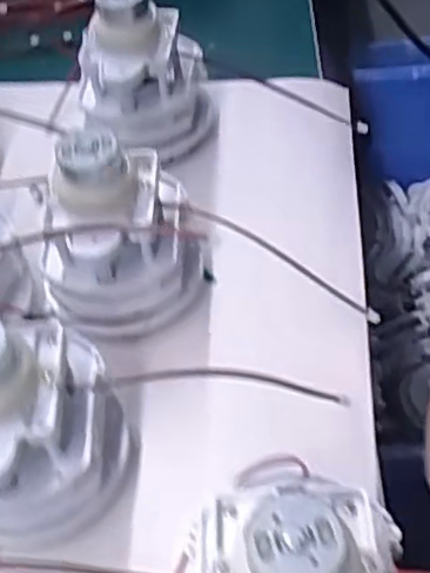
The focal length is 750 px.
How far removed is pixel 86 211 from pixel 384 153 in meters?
0.563

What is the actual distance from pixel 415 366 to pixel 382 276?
0.327 ft

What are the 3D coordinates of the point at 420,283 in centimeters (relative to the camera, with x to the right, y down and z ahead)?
(18.7, -0.3, 69.5)

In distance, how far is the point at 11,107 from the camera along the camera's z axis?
448 millimetres

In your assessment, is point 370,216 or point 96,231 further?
point 370,216

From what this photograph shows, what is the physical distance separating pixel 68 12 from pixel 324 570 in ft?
1.350

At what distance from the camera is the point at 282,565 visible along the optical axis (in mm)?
181

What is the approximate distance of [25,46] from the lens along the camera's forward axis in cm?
46.5

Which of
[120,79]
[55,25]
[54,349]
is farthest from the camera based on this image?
[55,25]

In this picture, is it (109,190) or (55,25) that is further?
(55,25)

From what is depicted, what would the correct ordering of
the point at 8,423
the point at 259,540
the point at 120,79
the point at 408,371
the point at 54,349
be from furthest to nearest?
the point at 408,371
the point at 120,79
the point at 54,349
the point at 8,423
the point at 259,540

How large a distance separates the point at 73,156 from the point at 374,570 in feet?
0.557

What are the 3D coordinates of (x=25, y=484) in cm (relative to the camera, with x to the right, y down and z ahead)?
(-6.3, 6.5, 25.1)

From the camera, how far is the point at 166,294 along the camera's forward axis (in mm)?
308

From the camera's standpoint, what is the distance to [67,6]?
0.489 meters

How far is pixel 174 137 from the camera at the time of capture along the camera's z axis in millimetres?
376

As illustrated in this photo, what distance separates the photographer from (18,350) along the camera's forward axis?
242mm

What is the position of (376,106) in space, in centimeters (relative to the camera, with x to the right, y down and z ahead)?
(15.8, -17.7, 73.7)

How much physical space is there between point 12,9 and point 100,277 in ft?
0.887

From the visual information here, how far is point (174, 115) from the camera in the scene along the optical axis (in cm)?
36.9

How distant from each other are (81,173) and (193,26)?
31.4cm

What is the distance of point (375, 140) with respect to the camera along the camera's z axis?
2.543ft

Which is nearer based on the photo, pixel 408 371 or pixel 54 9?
pixel 54 9
